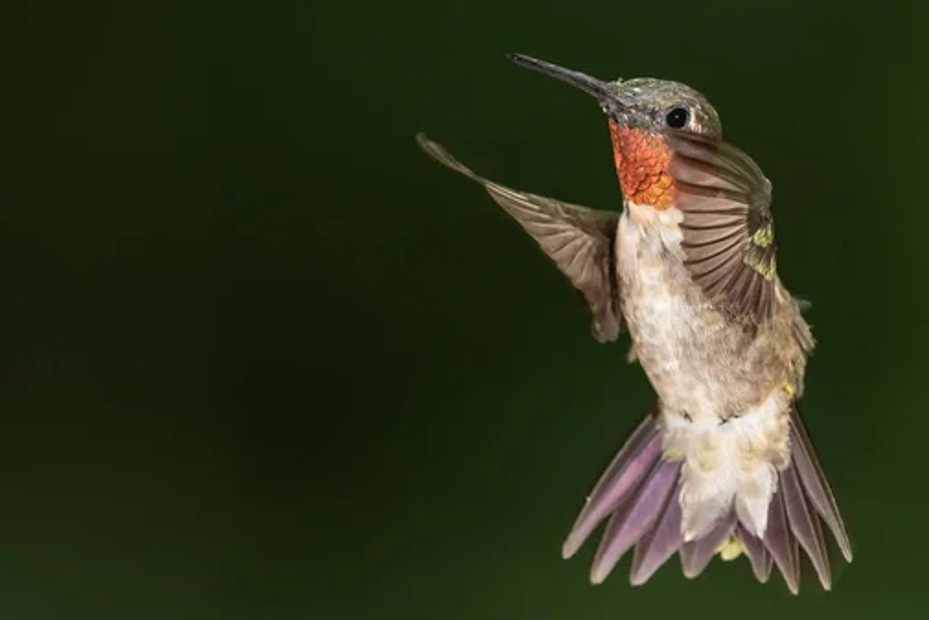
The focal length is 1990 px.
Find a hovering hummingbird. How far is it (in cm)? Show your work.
Pixel: (690, 341)
Edges: (624, 83), (760, 580)
Span in pixels = √((760 - 624)² + (580 - 83)²) = 515 px
Physical span ≈ 7.3 cm
Depth = focal length · physical span / span in pixels = 1990 · 7.3 / 515 = 28.2 cm
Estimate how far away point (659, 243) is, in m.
0.26
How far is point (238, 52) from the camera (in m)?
0.41
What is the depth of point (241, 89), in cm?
40.7
